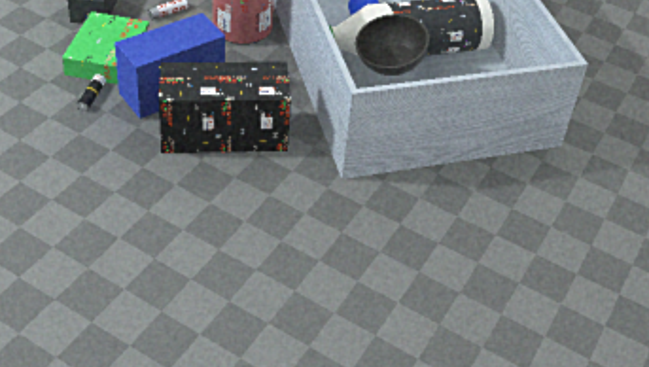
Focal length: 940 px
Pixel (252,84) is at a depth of 0.98 m.
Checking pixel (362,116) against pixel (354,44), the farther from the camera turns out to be pixel (354,44).
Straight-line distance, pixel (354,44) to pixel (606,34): 0.36 m.
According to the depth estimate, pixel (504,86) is 0.97 m from the camera.
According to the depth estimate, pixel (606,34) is 1.22 m from the camera.
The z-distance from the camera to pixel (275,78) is 0.99 m.
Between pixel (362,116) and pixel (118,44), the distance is 0.28 m.
